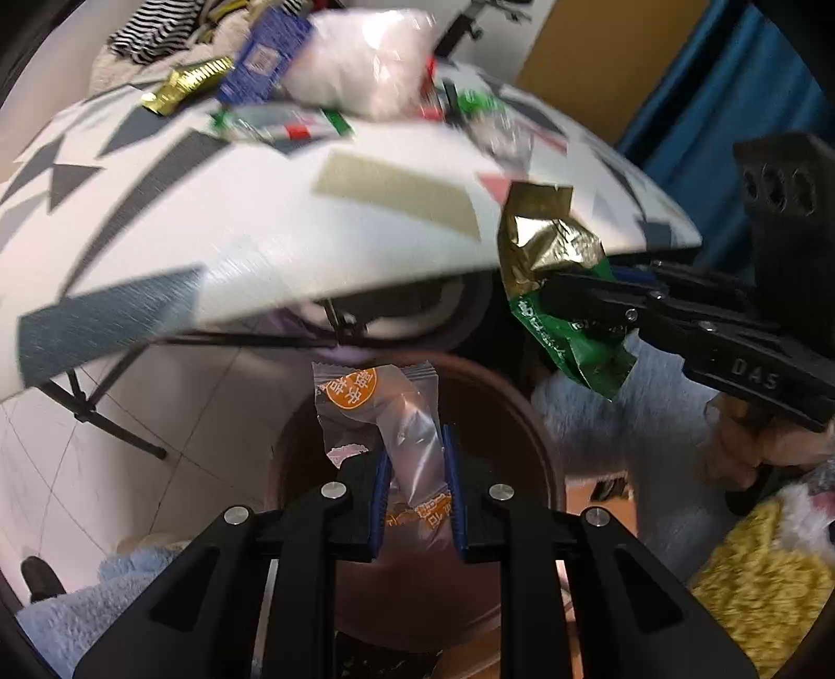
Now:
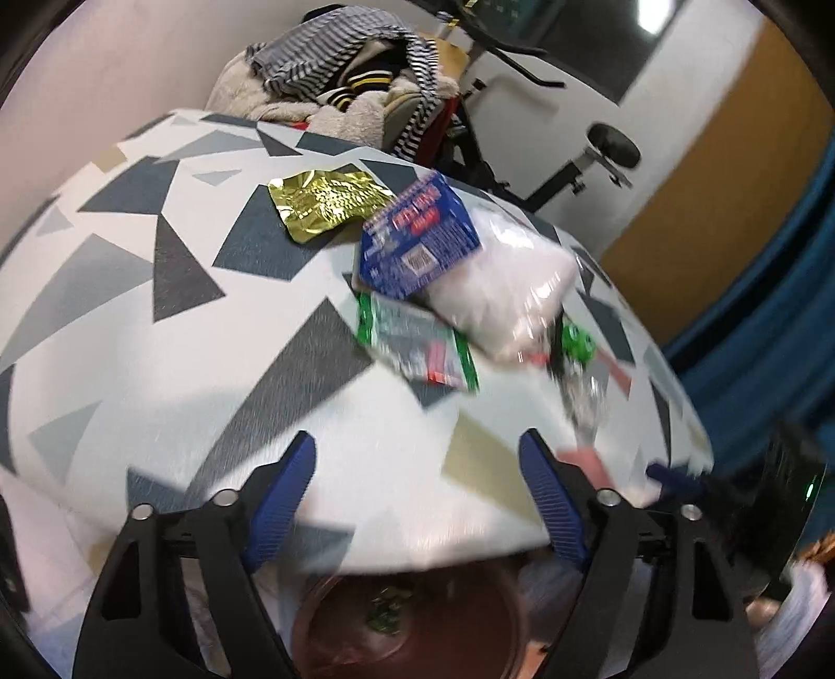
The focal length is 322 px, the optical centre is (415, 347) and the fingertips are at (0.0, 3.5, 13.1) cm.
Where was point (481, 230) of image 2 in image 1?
[323, 23]
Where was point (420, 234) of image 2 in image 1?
[255, 39]
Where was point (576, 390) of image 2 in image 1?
[485, 129]
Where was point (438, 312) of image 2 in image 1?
[300, 100]
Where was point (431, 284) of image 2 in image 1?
[284, 78]
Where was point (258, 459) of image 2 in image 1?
[116, 248]
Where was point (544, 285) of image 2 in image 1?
[394, 35]
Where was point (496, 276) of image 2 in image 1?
[342, 44]
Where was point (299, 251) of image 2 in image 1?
[168, 118]
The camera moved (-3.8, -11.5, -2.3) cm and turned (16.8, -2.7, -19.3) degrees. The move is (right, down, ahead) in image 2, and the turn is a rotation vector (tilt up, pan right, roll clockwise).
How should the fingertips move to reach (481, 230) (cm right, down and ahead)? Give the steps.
Match in image 1: (323, 23)
Lens distortion: too large to triangulate
Estimated depth ~ 23.5 cm
Right of the camera ~ 5.2 cm
Down from the camera ~ -9.1 cm
Offset = (right, down, depth) - fingertips = (5.2, -9.1, 23.5) - (0.0, 3.5, 13.1) = (5.2, -12.6, 10.4) cm
Between the fingers? no
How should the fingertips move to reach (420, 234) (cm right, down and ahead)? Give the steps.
Match in image 1: (255, 39)
Lens distortion: too large to triangulate
Estimated depth ~ 20.4 cm
Right of the camera ~ 0.3 cm
Down from the camera ~ -7.5 cm
Offset = (right, down, depth) - fingertips = (0.3, -7.5, 20.4) - (0.0, 3.5, 13.1) = (0.3, -11.0, 7.3) cm
Between the fingers? no
